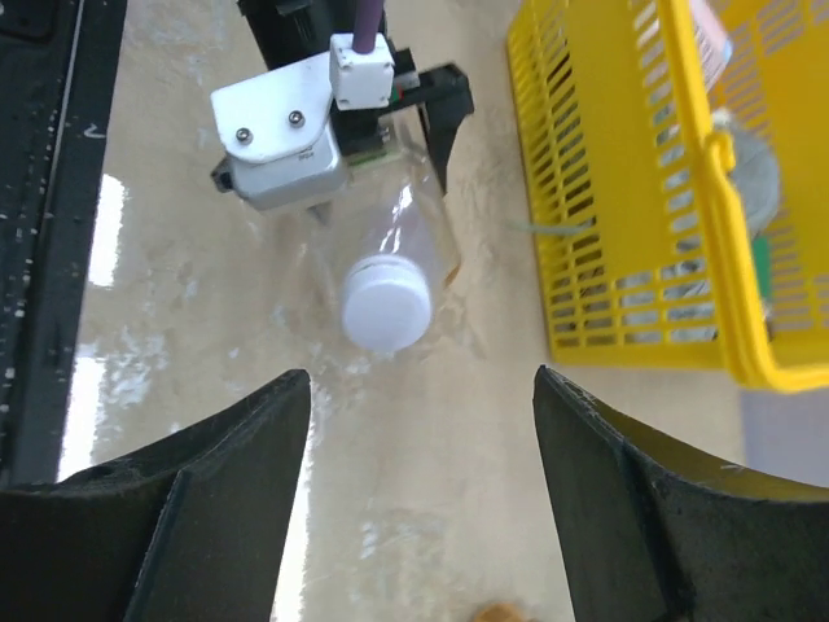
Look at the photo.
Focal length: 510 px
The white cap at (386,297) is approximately 3.8 cm in width.
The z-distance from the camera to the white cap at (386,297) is 21.1 cm.
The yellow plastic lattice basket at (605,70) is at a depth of 41.3 cm.
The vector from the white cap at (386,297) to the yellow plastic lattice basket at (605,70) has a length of 32.5 cm.
